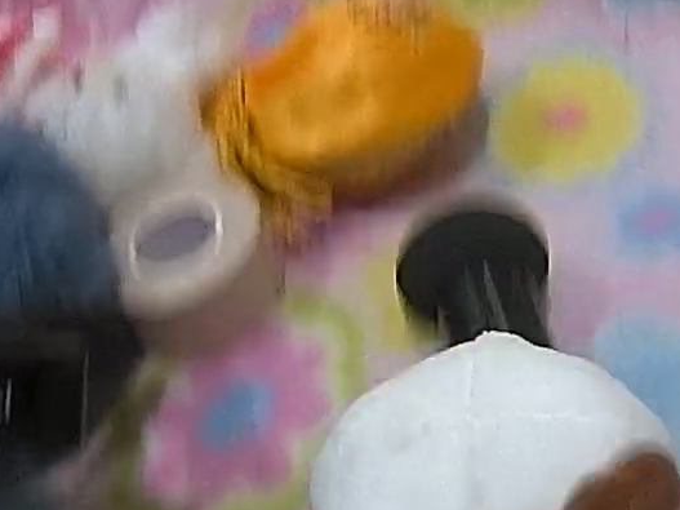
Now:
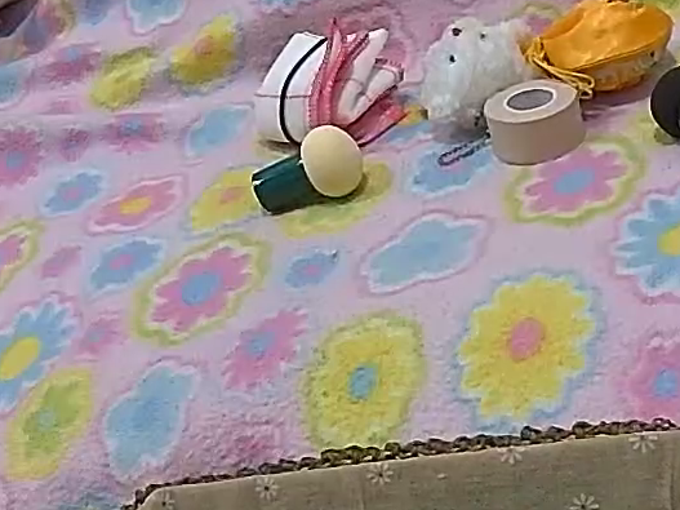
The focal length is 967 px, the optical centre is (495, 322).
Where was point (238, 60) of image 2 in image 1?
out of view
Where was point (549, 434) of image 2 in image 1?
out of view
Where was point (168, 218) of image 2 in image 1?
out of view
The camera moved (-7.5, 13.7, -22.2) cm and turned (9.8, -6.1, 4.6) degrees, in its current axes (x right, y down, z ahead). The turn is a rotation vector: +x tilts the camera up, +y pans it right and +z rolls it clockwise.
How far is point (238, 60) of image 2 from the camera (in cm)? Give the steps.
Match in image 1: out of view, so can't triangulate
Estimated depth ≈ 62.6 cm
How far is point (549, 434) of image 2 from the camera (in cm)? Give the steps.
Match in image 1: out of view, so can't triangulate
Estimated depth ≈ 34.0 cm
